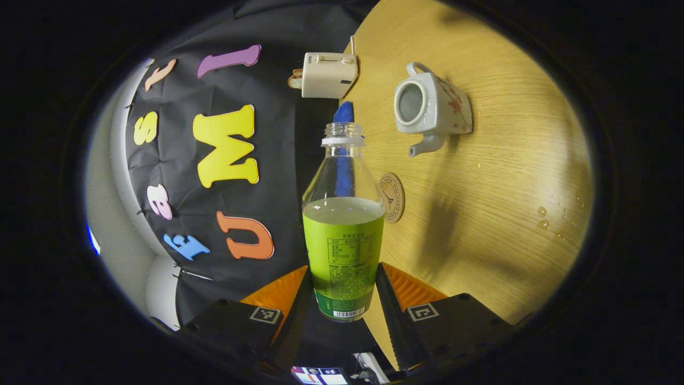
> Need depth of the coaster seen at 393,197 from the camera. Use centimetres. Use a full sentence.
The distance from the camera to the coaster seen at 393,197 is 27.8 cm.
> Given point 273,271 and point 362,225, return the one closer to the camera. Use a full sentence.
Depth-wise, of point 273,271 and point 362,225, the nearer is point 362,225.
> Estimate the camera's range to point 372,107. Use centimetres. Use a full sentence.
The distance from the camera to point 372,107 comes out to 31.2 cm.
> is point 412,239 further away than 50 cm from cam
no
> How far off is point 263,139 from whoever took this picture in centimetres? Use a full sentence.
Point 263,139 has a depth from the camera of 52.3 cm.
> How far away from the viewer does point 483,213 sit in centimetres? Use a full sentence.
Along the camera's viewing axis, point 483,213 is 11.4 cm out.
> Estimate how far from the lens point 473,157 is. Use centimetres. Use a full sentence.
Measured from the camera, point 473,157 is 11.9 cm away.
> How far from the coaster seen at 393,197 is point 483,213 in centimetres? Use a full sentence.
The direct distance between point 483,213 and the coaster seen at 393,197 works out to 16.9 cm.
